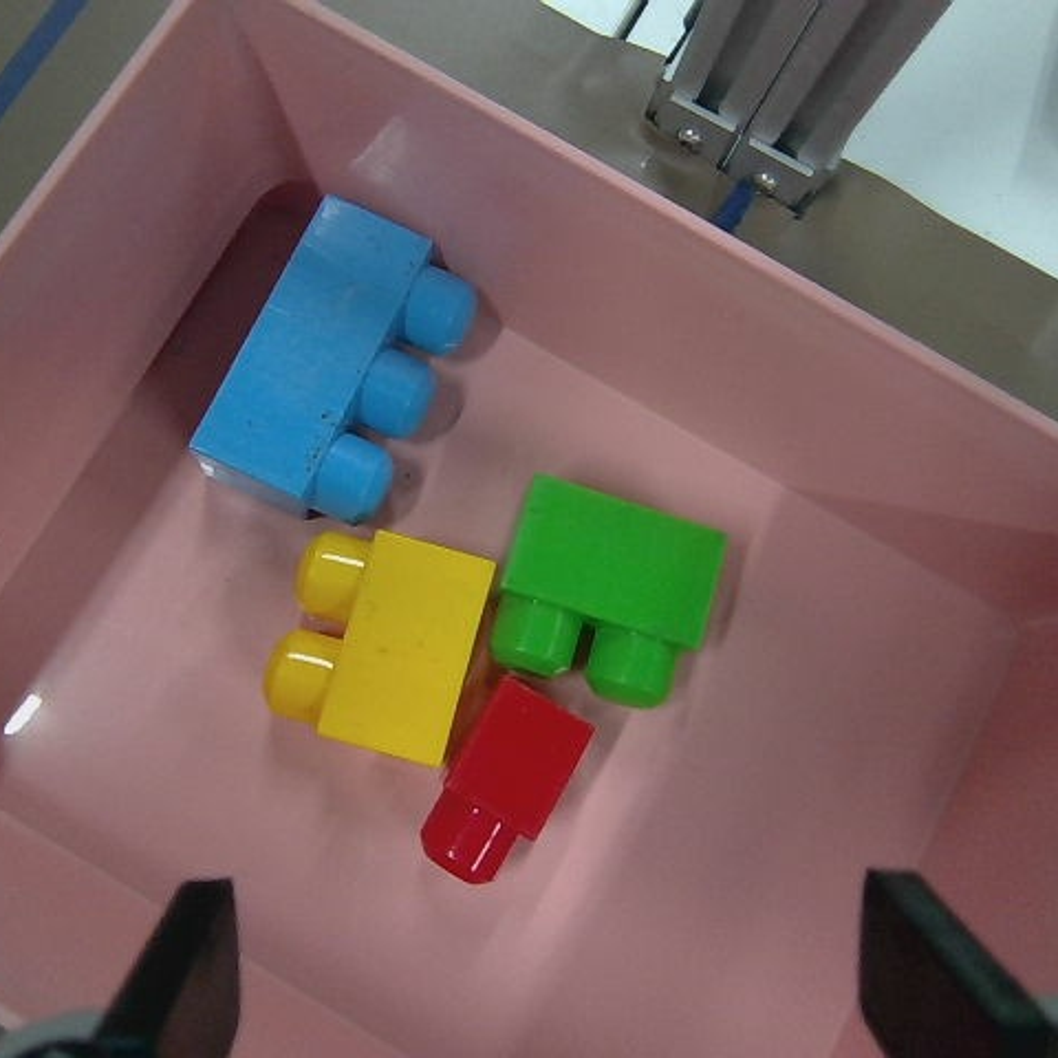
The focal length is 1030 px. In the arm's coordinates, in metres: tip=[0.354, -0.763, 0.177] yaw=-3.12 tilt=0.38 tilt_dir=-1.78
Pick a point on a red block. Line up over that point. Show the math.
Red block: at (503, 783)
Spot straight below the gripper: (469, 853)
Offset right in the picture ≈ 0.010 m
Offset up in the picture ≈ 0.019 m
Picture right, in the arm's axes = (cos(yaw), sin(yaw)) = (cos(-3.12), sin(-3.12)) = (-1.000, -0.022)
Picture up, in the arm's axes = (-sin(yaw), cos(yaw)) = (0.022, -1.000)
Move = offset right × picture right + offset up × picture up = 0.010 × (-1.000, -0.022) + 0.019 × (0.022, -1.000) = (-0.010, -0.019) m
New position = tip + move = (0.354, -0.763) + (-0.010, -0.019) = (0.344, -0.782) m
Distance to move = √((-0.010)² + (-0.019)²) = 0.021 m
Lined up to begin with (within 0.02 m)? 0.021 ≥ 0.02, so no
